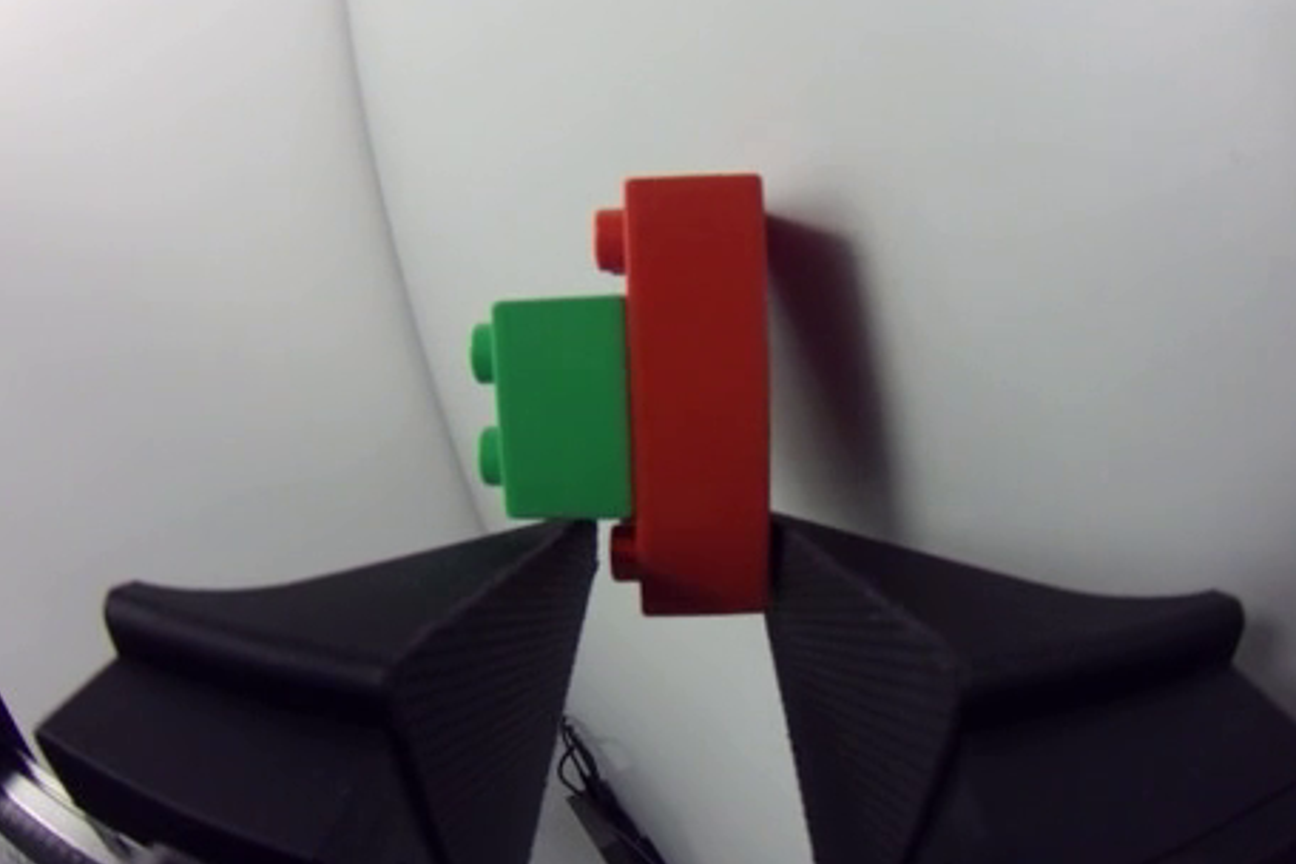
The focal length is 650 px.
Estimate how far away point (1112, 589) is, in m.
0.065
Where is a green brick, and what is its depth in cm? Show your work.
Position in the image: (549, 342)
Edges: (497, 411), (625, 405)
Size in pixels = √((625 − 497)² + (411 − 405)²) = 128 px
Actual size ≈ 2.0 cm
Depth = focal length × actual size / size in pixels = 650 × 2.0 / 128 = 10.2 cm
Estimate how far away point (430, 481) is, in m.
0.677
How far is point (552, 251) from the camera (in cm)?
19.6
